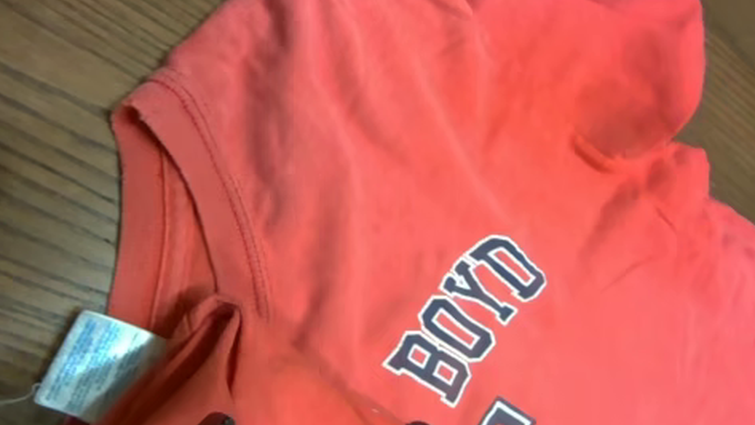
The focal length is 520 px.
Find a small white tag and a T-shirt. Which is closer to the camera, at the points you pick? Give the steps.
Small white tag: at (112, 350), depth ≈ 16.7 cm
T-shirt: at (412, 179), depth ≈ 23.1 cm
Compare the depths: 16.7 < 23.1
Closer to the camera: small white tag
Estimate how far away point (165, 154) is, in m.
0.182
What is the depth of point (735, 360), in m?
0.340
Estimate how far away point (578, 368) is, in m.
0.271
